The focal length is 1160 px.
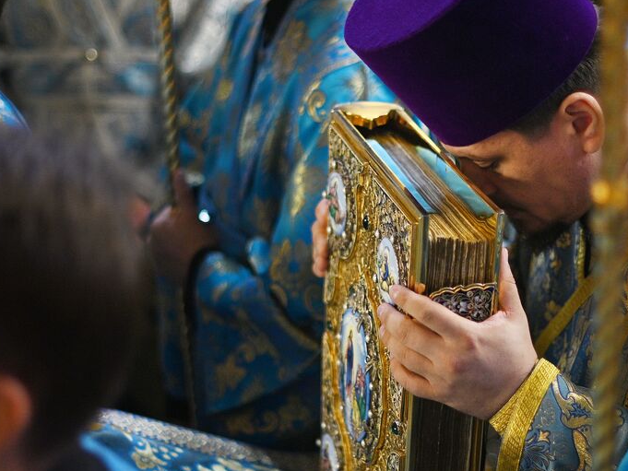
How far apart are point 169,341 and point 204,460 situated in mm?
906

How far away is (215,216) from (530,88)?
1200 millimetres

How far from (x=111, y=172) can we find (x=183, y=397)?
1.87m

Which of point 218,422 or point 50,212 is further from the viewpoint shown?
point 218,422

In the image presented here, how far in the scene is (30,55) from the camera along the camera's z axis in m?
3.56

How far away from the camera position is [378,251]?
1.48 m

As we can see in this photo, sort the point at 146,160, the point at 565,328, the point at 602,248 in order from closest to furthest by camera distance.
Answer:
the point at 602,248, the point at 565,328, the point at 146,160

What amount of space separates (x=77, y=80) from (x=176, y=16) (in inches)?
14.0

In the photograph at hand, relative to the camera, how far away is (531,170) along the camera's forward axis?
5.22ft

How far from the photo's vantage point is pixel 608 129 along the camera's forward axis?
0.82m

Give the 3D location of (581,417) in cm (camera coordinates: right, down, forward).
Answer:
(34, 23, 144)

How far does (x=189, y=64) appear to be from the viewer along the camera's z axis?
342 centimetres

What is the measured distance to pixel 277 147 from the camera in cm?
239

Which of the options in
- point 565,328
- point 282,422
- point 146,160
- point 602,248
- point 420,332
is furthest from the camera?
point 146,160

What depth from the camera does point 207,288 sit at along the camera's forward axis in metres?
2.36

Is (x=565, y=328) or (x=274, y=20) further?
(x=274, y=20)

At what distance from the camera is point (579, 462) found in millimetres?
1444

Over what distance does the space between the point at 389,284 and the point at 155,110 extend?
2.20 meters

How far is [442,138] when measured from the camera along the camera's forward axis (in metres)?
1.60

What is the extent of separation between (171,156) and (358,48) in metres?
0.87

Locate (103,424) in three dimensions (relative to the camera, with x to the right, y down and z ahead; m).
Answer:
(-0.32, 0.29, 1.78)

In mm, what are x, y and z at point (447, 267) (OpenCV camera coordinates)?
(151, 36, 1299)

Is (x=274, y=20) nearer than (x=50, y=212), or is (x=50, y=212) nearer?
(x=50, y=212)
